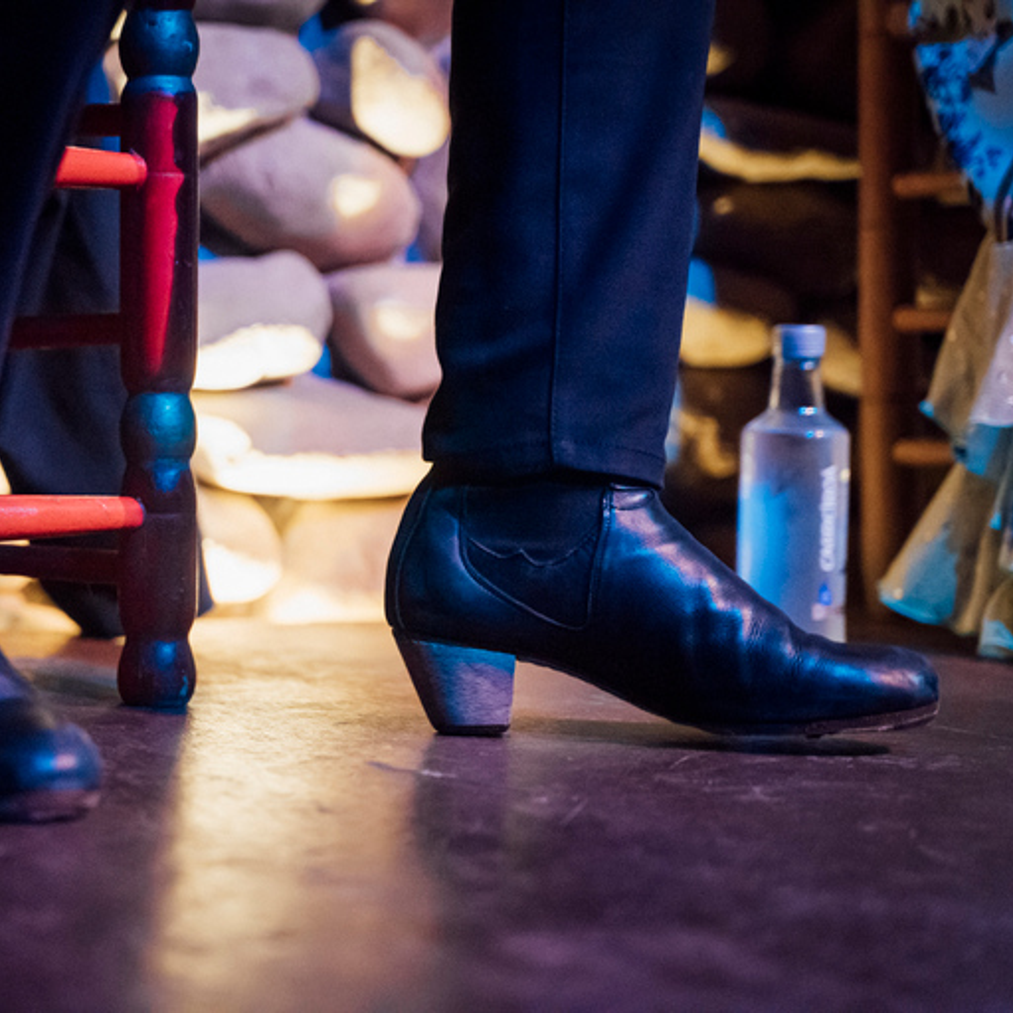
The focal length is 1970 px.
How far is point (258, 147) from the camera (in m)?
1.677
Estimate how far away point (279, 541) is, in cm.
173.7
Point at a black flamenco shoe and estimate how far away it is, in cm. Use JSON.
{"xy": [616, 620], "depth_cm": 99.6}
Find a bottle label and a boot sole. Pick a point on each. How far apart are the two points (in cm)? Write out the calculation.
Bottle label: pixel (828, 521), depth ~ 151.2 cm
Boot sole: pixel (491, 675), depth ~ 102.7 cm
Offset in the image plane ~ 32.2 cm
Depth offset = 151.2 - 102.7 = 48.5 cm
Straight-line distance = sqrt(offset in the image plane**2 + depth offset**2) = sqrt(32.2**2 + 48.5**2) = 58.2 cm
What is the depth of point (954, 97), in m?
1.534
